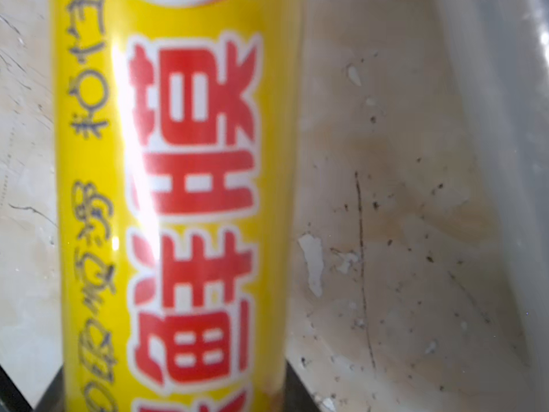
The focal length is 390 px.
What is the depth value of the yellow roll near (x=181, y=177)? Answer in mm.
Approximately 51 millimetres.
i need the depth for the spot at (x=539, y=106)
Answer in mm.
Approximately 118 millimetres.
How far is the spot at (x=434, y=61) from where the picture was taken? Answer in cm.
Approximately 15.2 centimetres.
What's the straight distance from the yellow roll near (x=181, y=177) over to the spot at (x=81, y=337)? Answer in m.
Approximately 0.029 metres.
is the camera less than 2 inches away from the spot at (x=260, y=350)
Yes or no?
No.
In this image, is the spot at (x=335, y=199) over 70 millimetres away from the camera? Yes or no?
Yes.
